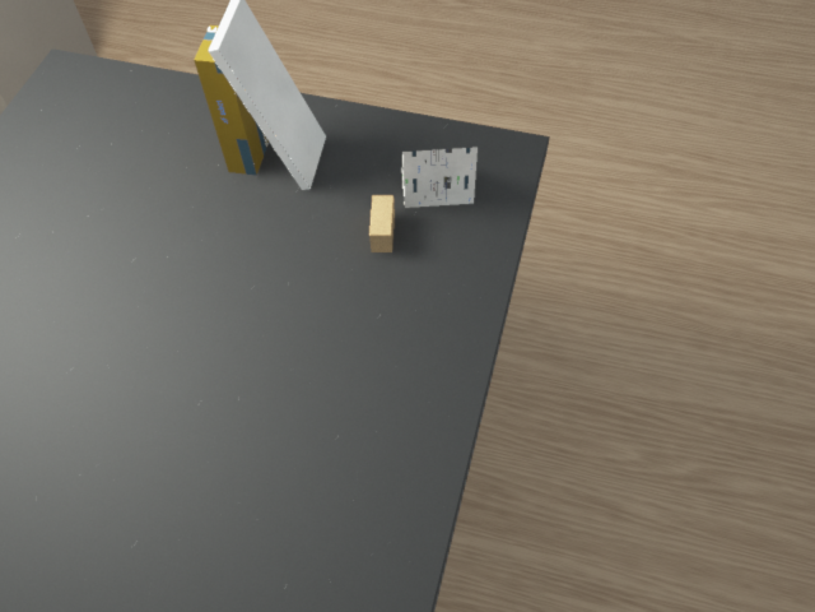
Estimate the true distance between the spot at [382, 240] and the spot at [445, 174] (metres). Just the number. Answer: 0.109
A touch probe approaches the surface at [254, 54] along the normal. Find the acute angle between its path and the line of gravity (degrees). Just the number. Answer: 71
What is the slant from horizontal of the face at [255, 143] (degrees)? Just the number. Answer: 89
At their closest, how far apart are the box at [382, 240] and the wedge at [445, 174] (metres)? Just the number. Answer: 0.016
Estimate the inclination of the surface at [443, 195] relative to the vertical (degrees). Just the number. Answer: 0
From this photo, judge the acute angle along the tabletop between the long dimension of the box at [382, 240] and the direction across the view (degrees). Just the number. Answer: 88
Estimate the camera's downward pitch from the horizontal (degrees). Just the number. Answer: 57
